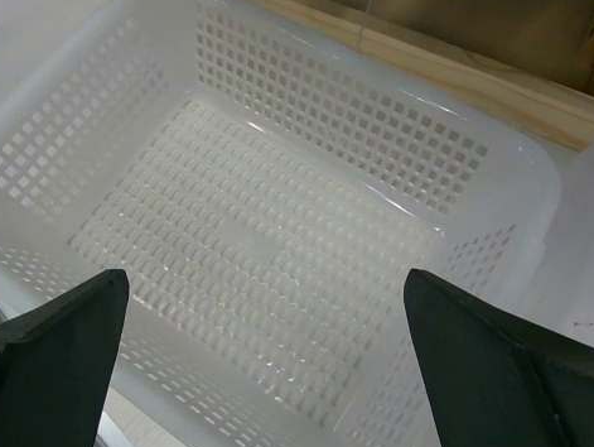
distance the perforated basket at (305, 95) and the point at (496, 446)
(A) 56.9 centimetres
(B) 32.7 centimetres
-> B
Give me the depth of the perforated basket at (305, 95).
(A) 182.4 centimetres
(B) 38.7 centimetres
(C) 84.1 centimetres
(D) 395.7 centimetres
-> B
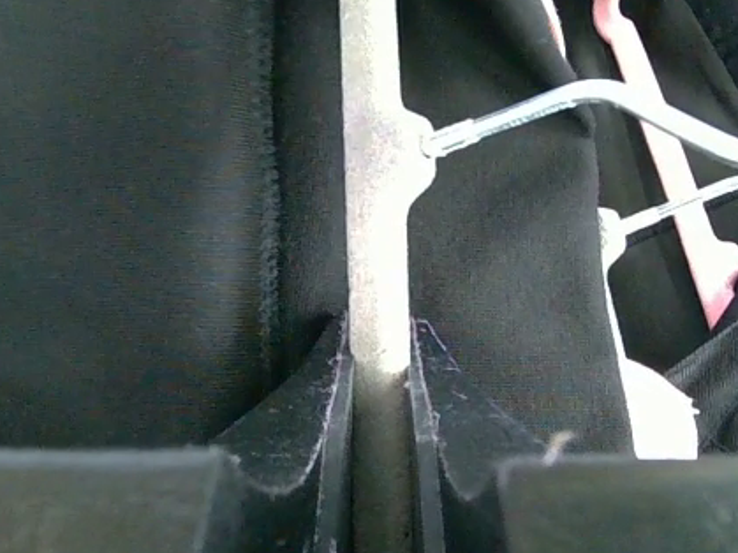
distance the skirt at (131, 136) and the point at (140, 192)
Give it in cm.
-> 1.1 centimetres
Give me the depth of the skirt at (131, 136).
(A) 25.3 centimetres
(B) 13.4 centimetres
(C) 48.0 centimetres
(D) 7.1 centimetres
-> B
